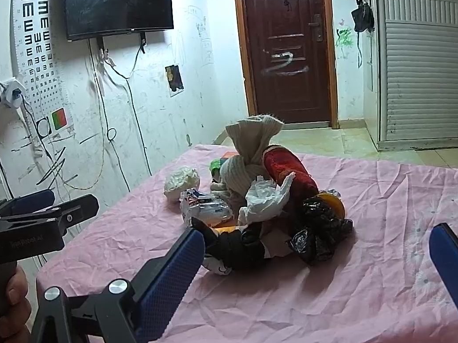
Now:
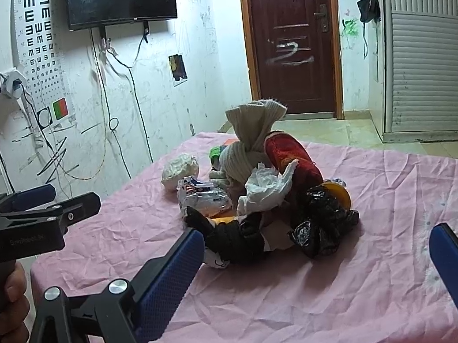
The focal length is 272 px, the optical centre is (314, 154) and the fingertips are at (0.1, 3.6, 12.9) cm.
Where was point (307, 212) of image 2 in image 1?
[304, 222]
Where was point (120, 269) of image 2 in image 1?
[127, 277]
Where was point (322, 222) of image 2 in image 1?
[318, 230]
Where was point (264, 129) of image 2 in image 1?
[262, 143]
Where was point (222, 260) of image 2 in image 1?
[225, 267]
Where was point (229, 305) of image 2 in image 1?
[232, 309]
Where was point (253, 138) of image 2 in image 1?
[252, 152]
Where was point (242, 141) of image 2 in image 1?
[242, 155]
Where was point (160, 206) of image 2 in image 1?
[163, 217]
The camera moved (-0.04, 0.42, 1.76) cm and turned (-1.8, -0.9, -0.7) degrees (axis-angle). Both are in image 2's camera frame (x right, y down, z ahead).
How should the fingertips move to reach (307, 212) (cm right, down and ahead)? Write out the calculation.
In image 1: (304, 222)
Lens distortion: small
Corrected for the turn = (304, 222) rotated by (1.8, 0.9, 0.7) degrees = (308, 213)
Shift in x = 308 - 307 = 1 px, too small to triangulate
Depth ≈ 23.3 cm
Right of the camera = (x - centre x) * depth / focal length = (307 - 314) * 23.3 / 272 = -0.6 cm
Down from the camera = (y - centre y) * depth / focal length = (212 - 154) * 23.3 / 272 = 5.0 cm
Offset = (right, down, depth) - fingertips = (-0.6, 5.0, 23.3) - (0.1, 3.6, 12.9) = (-0.7, 1.4, 10.4) cm
Between the fingers? no
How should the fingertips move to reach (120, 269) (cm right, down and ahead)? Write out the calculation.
In image 1: (127, 277)
Lens distortion: too large to triangulate
Depth ≈ 20.1 cm
Right of the camera ≈ -19.3 cm
Down from the camera ≈ 11.5 cm
Offset = (right, down, depth) - fingertips = (-19.3, 11.5, 20.1) - (0.1, 3.6, 12.9) = (-19.4, 7.9, 7.2) cm
Between the fingers? no
